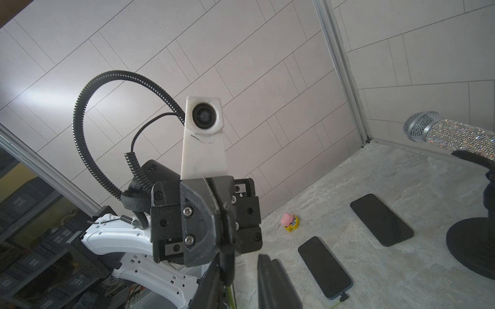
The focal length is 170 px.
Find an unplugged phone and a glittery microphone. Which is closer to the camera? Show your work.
Unplugged phone: at (385, 225), depth: about 44.1 cm
Glittery microphone: at (421, 131), depth: about 29.6 cm
Comparison: 29.6 < 44.1
Closer: glittery microphone
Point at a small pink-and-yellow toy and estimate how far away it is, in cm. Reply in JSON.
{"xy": [289, 221], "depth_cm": 60.4}
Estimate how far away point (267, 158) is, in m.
0.728
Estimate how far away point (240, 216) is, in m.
0.176
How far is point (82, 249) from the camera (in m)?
0.328
